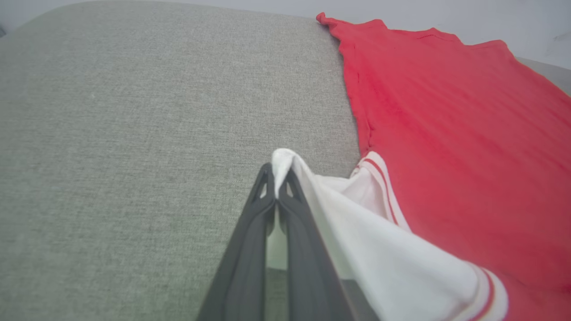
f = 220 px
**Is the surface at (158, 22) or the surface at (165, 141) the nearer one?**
surface at (165, 141)

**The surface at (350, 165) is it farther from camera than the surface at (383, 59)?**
no

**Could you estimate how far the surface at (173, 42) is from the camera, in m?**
0.234

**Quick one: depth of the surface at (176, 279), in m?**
0.111

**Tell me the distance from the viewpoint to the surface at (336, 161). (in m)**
0.159

